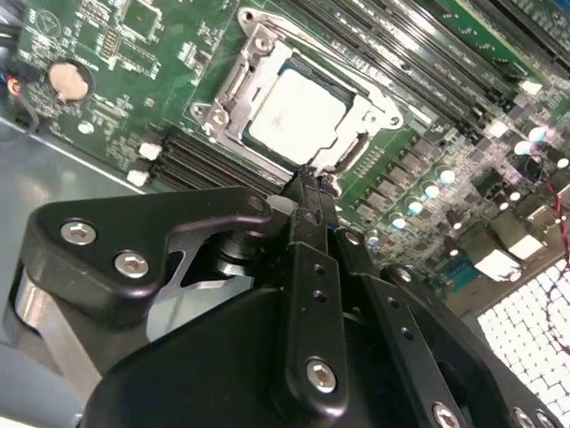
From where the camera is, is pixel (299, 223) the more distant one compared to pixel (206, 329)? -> Yes
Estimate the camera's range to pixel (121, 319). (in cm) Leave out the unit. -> 6.7
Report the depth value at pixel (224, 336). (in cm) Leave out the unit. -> 6.9
